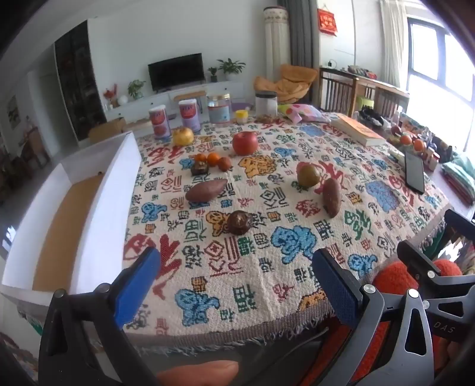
Q1. how wide would u say the red apple seen at (x=245, y=141) is
Answer in cm. A rough figure will do. Just the number.
A1. 6

Q2. The white box is how far from the camera? Answer in cm. A rough figure will do. Just the number.
A2. 19

